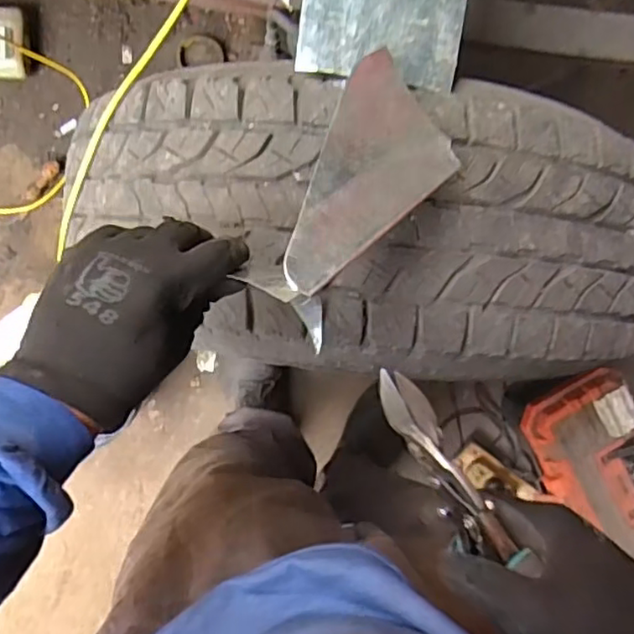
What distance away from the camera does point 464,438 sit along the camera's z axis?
1.27 meters

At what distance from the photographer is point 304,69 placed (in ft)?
1.69

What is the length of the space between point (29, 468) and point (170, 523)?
0.991 feet

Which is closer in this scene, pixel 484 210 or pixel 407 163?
pixel 407 163

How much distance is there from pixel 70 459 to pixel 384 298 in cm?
27.4

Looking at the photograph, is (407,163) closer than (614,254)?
Yes

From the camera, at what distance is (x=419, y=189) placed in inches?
17.24

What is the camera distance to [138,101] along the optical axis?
0.58 metres

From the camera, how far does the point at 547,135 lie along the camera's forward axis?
20.93 inches

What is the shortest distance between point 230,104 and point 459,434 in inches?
36.74

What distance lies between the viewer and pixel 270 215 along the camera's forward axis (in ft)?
1.70

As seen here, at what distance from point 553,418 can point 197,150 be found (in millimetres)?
808

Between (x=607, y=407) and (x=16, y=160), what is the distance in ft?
3.80

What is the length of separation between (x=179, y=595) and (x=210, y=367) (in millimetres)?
775

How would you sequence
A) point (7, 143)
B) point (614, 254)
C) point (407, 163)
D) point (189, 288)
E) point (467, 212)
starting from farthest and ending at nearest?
point (7, 143), point (614, 254), point (467, 212), point (407, 163), point (189, 288)

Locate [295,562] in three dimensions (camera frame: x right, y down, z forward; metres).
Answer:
(-0.015, 0.171, 0.439)

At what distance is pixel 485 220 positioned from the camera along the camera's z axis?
1.693ft

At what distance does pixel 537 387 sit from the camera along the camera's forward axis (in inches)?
47.64

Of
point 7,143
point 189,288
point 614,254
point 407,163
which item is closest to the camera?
point 189,288

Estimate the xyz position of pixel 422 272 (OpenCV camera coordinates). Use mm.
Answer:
(86, -37, 515)

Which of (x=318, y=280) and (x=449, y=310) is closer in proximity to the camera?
(x=318, y=280)

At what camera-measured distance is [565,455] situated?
108.0cm

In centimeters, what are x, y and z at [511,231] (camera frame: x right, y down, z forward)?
(16.2, -7.2, 52.5)
